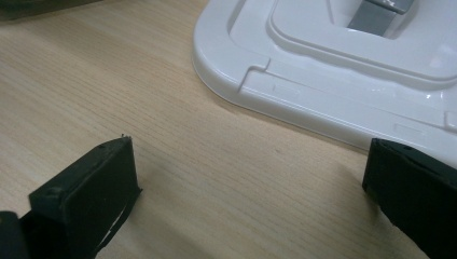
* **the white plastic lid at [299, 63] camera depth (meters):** 0.119
